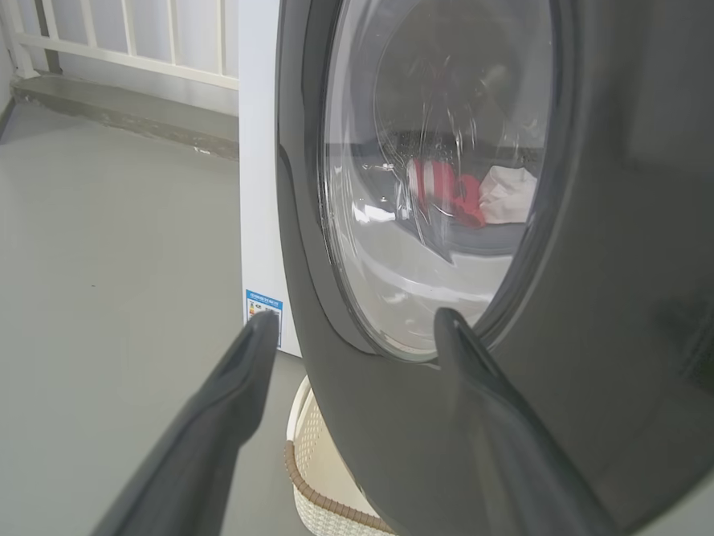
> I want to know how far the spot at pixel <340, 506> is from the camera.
384 millimeters.
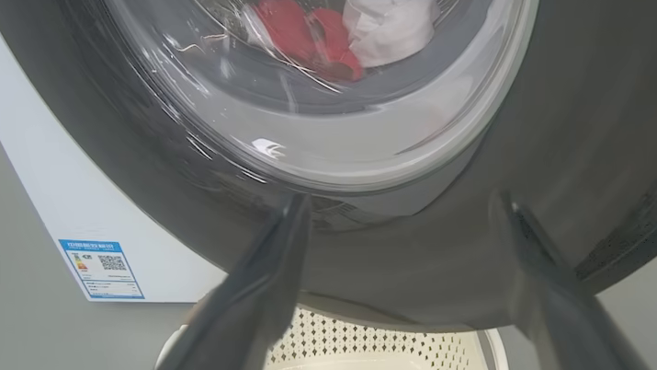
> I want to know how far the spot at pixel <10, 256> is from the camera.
707 millimeters.
